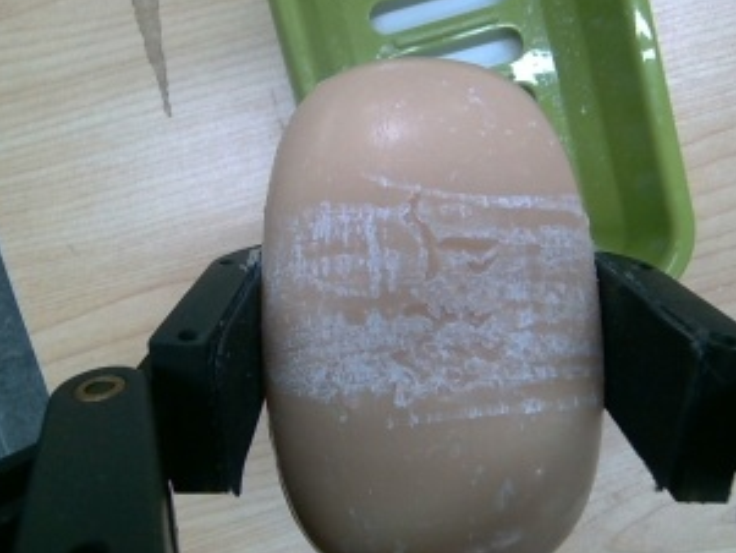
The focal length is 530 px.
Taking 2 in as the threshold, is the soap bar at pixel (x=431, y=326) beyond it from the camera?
Yes

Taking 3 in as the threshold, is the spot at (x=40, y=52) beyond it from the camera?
Yes

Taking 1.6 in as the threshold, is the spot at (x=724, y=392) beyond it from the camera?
Yes

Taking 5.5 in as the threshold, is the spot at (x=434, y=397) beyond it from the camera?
No

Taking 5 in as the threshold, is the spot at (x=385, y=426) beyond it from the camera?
No

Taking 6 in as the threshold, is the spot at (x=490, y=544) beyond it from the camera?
No

